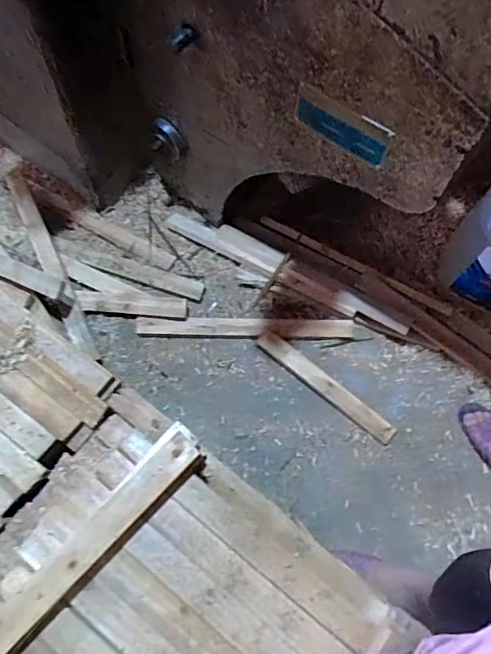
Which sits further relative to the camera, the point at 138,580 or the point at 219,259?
the point at 219,259

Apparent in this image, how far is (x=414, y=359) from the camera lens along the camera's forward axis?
1102 millimetres

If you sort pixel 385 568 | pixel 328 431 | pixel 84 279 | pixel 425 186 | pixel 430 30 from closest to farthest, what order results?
pixel 430 30
pixel 425 186
pixel 385 568
pixel 328 431
pixel 84 279

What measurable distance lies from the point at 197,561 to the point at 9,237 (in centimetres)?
89.6

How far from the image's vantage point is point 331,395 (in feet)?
3.518

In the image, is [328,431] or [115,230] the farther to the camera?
[115,230]

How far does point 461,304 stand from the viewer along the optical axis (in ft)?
3.603

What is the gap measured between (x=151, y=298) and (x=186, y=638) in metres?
0.709

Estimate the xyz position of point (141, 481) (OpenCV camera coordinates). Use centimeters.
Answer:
(-12.9, 19.2, 62.2)

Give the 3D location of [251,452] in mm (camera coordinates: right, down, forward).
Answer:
(12, 256, 1017)

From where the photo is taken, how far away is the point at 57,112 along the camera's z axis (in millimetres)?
1068

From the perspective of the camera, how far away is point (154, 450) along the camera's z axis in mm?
637

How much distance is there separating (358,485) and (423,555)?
0.169 metres

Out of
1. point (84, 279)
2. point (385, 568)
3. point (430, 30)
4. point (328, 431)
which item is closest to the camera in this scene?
point (430, 30)

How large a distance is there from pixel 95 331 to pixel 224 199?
0.408m

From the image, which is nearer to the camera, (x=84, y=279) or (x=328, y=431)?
(x=328, y=431)

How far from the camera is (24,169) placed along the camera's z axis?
47.69 inches

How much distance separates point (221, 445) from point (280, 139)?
595mm

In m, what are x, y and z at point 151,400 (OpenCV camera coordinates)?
(-0.198, 0.156, 1.056)

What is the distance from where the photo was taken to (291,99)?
74.9 centimetres

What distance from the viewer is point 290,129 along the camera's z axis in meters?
0.789

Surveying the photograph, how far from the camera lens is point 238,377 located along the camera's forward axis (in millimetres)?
1084

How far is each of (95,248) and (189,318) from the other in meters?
0.289
